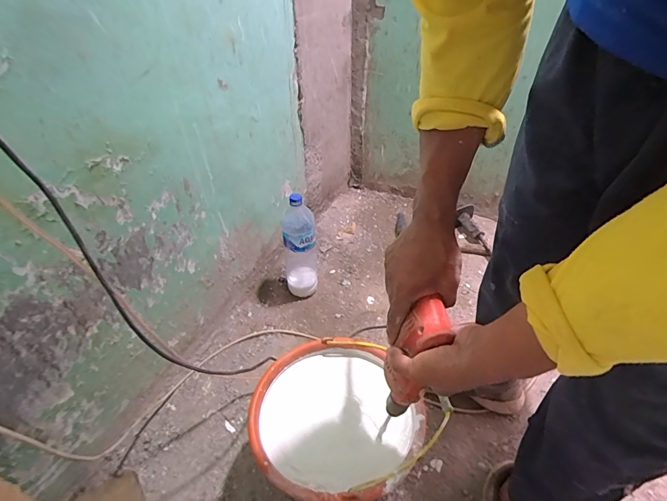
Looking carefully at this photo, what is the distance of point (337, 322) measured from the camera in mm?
985

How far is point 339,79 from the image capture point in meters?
1.143

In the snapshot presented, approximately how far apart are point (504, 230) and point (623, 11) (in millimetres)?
311

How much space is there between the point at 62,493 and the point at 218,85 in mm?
813

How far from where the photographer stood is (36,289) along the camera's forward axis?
1.737 ft

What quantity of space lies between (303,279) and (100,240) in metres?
0.536

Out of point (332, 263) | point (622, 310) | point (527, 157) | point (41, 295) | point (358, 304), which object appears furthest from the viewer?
point (332, 263)

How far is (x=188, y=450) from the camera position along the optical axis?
29.57 inches

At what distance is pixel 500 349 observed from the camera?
330 millimetres

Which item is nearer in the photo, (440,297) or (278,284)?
(440,297)

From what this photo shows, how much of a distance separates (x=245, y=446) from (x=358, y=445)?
28.3 centimetres

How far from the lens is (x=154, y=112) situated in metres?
0.612

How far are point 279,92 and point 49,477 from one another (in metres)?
0.902

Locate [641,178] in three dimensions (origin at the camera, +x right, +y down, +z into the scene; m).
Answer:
(0.295, -0.069, 0.349)

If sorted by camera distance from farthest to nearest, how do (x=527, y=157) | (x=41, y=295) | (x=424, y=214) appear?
(x=41, y=295) → (x=527, y=157) → (x=424, y=214)

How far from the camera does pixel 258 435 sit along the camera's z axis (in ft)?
1.986

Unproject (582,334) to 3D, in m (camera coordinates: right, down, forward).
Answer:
(0.182, 0.061, 0.266)

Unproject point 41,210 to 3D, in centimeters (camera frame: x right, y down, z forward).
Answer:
(-40.3, -5.6, 50.4)

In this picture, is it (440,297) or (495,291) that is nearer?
(440,297)

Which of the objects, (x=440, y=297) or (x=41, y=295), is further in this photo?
(x=41, y=295)

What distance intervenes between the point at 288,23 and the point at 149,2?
1.254ft

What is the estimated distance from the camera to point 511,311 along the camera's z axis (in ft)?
1.160

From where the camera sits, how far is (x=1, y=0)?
16.36 inches
